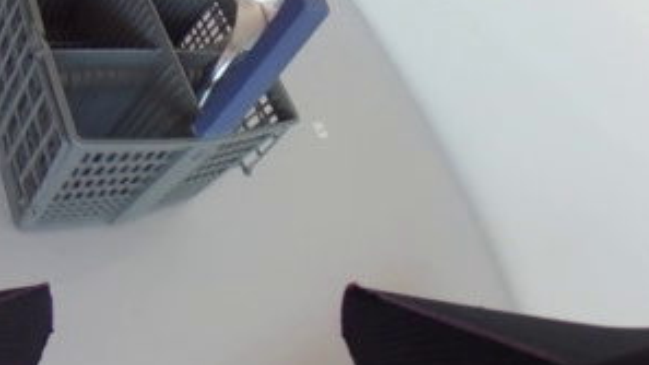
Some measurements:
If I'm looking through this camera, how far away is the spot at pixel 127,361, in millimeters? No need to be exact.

274 mm

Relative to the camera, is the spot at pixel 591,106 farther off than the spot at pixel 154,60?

yes

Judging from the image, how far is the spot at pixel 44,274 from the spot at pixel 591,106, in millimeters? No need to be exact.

661 mm

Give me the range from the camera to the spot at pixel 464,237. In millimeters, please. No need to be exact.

666 mm

